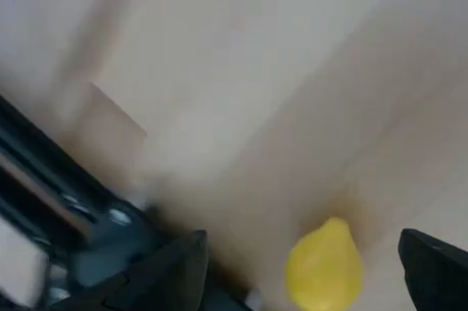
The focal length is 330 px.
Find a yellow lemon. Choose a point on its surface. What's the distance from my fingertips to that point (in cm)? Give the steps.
Where the fingertips would meet: at (295, 244), depth: about 11.0 cm
Yellow lemon: at (324, 263), depth: about 17.0 cm
Forward = object depth - fingertip depth = 17.0 - 11.0 = 6.0 cm
Right of the fingertips: about 2.1 cm
Down from the fingertips: about 2.0 cm
Straight-line distance = sqrt(forward^2 + right^2 + down^2) = sqrt(6.0^2 + 2.1^2 + 2.0^2) = 6.7 cm
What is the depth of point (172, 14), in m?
0.163
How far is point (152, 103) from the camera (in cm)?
18.5
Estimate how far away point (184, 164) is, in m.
0.197
